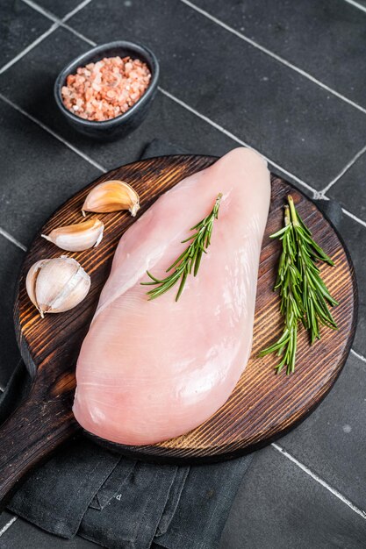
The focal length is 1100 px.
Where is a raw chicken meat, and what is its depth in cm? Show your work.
Location: (189, 332)
Opposite edges: (118, 440), (247, 151)
Size in pixels = sqrt((247 - 118)**2 + (440 - 151)**2) = 316 px
Physical size ~ 18.7 cm
Depth = focal length * physical size / size in pixels = 1100 * 18.7 / 316 = 65.1 cm
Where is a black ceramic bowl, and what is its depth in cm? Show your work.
Location: (128, 116)
Opposite edges: (84, 134), (139, 44)
Size in pixels = sqrt((139 - 84)**2 + (134 - 44)**2) = 105 px
Physical size ~ 7.9 cm
Depth = focal length * physical size / size in pixels = 1100 * 7.9 / 105 = 82.8 cm
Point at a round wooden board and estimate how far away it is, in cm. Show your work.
Location: (257, 381)
Opposite edges: (20, 295), (347, 355)
Size in pixels = sqrt((347 - 20)**2 + (355 - 295)**2) = 332 px
Physical size ~ 20.4 cm
Depth = focal length * physical size / size in pixels = 1100 * 20.4 / 332 = 67.6 cm
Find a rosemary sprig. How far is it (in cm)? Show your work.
Location: (300, 288)
Opposite edges: (291, 196), (291, 372)
Size in pixels = 372 - 196 = 176 px
Physical size ~ 10.9 cm
Depth = focal length * physical size / size in pixels = 1100 * 10.9 / 176 = 68.1 cm
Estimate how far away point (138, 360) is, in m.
0.636
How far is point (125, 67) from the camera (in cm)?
82.9
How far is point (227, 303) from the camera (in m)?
0.654
